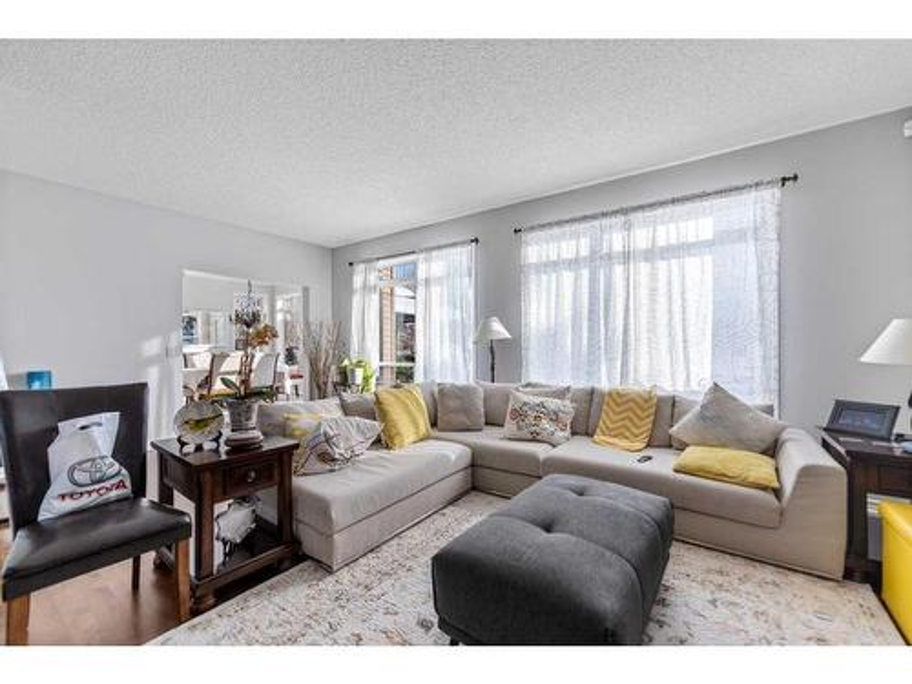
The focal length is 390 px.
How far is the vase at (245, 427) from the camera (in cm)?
192.6
